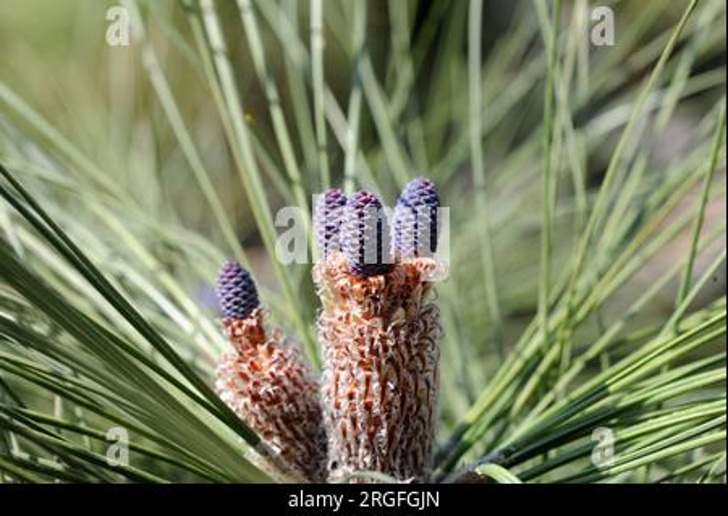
Any idea how wide the brown scaly candle located at (379, 335) is, in centimeters? Answer: Approx. 2.7 cm
the pine bud located at (269, 380) how wide
I need it in centimeters. Answer: Approx. 2.2 cm
Compute the norm of the vector from the pine bud located at (269, 380) to the purple-blue cone located at (366, 235). I need it in centimeters. Answer: Approx. 5.3 cm
I'd like to know the width of the purple-blue cone located at (366, 235). I need it in centimeters. Answer: Approx. 1.1 cm
the brown scaly candle located at (379, 335) vs the purple-blue cone located at (366, 235), which is bigger irl Answer: The brown scaly candle
